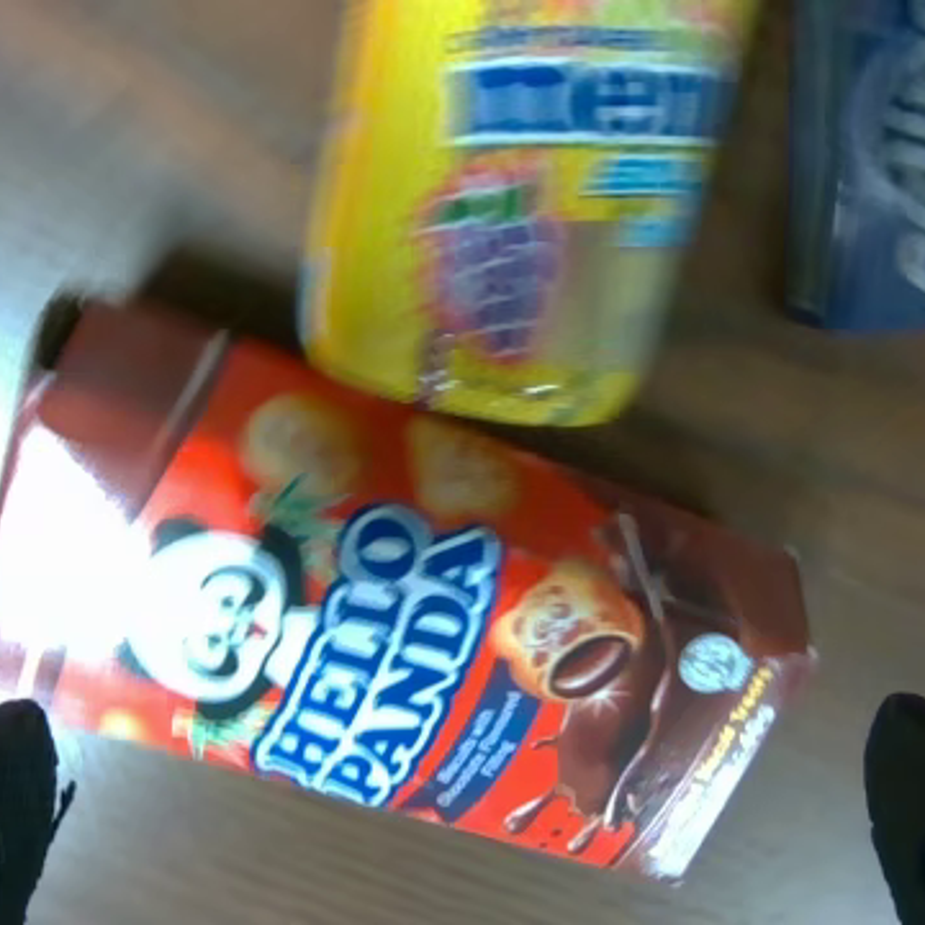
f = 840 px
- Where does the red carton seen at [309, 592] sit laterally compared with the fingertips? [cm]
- left by 2.2 cm
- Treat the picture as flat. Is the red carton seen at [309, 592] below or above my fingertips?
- above
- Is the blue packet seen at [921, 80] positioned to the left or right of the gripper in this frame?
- right
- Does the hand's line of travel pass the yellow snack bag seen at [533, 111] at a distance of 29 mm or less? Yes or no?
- no
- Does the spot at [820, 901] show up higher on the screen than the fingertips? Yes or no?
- no
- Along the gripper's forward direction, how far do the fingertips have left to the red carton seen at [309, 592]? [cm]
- approx. 4.2 cm
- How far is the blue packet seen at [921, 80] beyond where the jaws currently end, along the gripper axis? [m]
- approx. 0.086 m
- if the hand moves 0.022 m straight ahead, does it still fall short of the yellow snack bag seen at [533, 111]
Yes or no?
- yes
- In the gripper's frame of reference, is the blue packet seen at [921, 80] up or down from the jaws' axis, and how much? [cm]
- up by 7.1 cm
